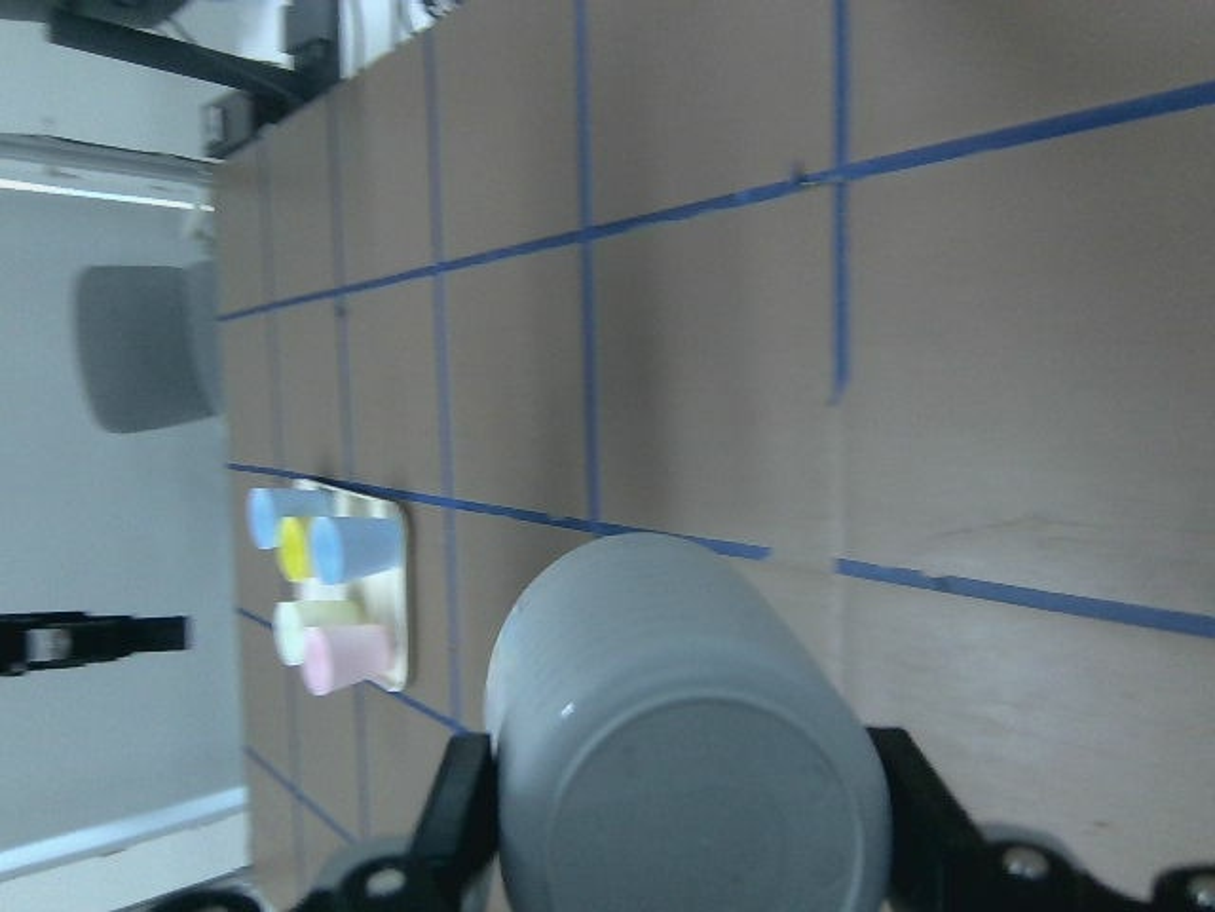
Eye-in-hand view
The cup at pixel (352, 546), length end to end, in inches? 4 in or so.
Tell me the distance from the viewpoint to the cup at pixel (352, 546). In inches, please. Roughly 38 in.
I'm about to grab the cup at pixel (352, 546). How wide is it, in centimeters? The cup at pixel (352, 546): about 6 cm.
